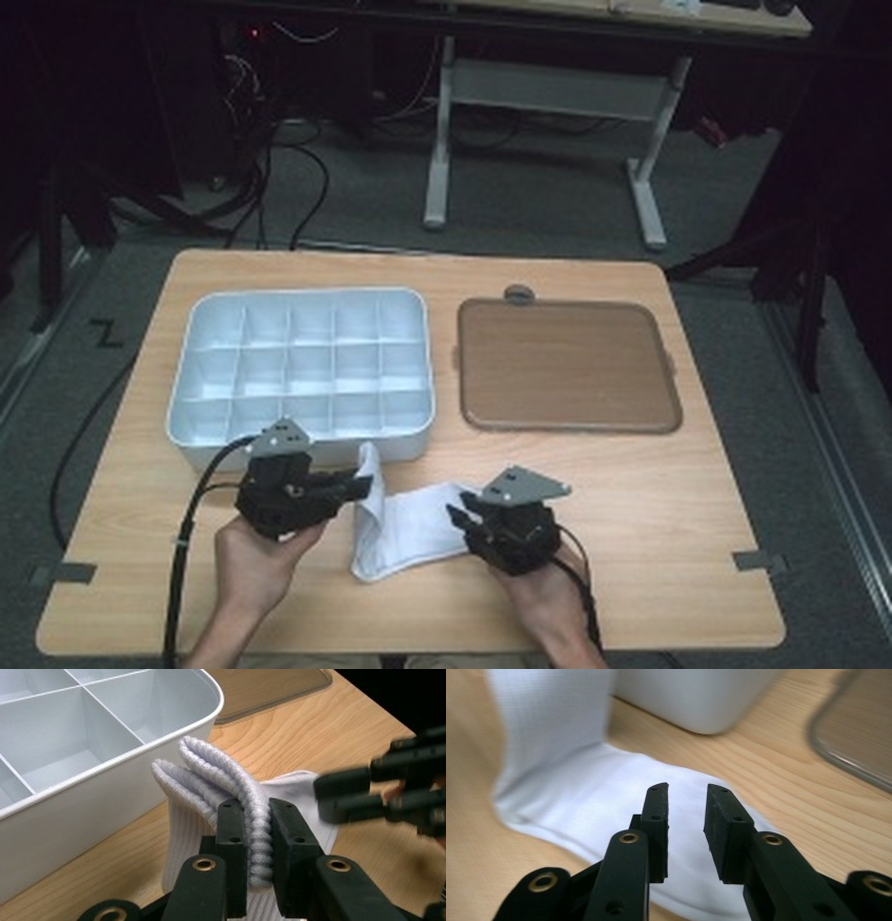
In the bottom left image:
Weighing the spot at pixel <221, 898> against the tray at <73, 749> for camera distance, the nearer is the spot at pixel <221, 898>.
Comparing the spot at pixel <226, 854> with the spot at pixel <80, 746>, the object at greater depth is the spot at pixel <80, 746>.
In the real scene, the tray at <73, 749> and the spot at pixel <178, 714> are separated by 12 centimetres, point to point.
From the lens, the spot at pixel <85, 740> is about 30 centimetres away.
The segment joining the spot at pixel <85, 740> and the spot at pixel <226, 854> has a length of 27 centimetres.
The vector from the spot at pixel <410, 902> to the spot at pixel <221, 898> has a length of 35 centimetres.
